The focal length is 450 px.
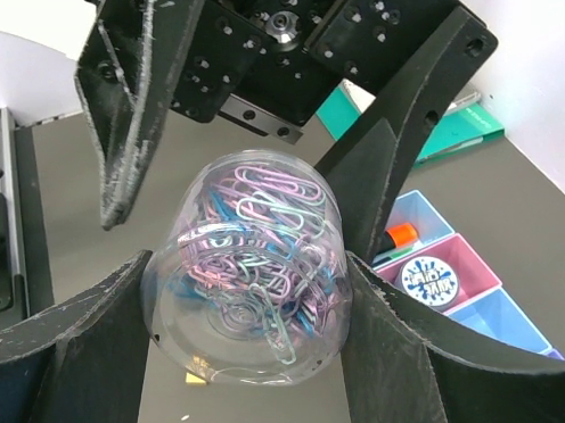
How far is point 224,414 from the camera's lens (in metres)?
0.480

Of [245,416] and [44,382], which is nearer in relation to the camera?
[44,382]

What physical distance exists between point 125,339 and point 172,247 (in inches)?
0.97

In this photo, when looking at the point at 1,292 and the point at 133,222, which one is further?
the point at 133,222

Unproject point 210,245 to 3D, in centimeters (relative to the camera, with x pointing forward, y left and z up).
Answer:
(10.7, 1.7, -0.8)

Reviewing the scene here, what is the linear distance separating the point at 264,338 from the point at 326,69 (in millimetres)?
132

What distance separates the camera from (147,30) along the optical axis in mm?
125

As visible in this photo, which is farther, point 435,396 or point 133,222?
point 133,222

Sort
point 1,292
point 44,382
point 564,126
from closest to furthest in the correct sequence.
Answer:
point 44,382 < point 1,292 < point 564,126

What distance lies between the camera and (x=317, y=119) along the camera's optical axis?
0.735 metres

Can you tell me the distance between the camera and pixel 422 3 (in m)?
0.174

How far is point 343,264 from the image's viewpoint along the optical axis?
0.405 feet

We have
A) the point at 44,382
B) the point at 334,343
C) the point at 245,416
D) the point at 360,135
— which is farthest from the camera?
the point at 245,416

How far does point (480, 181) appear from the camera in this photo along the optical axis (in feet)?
2.172

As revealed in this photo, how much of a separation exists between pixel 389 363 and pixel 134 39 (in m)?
0.137

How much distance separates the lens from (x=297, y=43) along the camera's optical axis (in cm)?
19.1

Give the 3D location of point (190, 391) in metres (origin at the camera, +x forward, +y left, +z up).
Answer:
(0.494, 0.102, -0.201)

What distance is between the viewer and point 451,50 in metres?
0.173

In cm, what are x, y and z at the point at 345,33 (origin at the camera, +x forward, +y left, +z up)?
(17.7, -2.5, 7.1)

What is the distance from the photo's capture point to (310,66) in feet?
0.656

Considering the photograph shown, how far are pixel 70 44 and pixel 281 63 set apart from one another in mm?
153

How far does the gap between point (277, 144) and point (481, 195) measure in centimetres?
30.7

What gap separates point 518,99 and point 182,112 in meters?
0.626
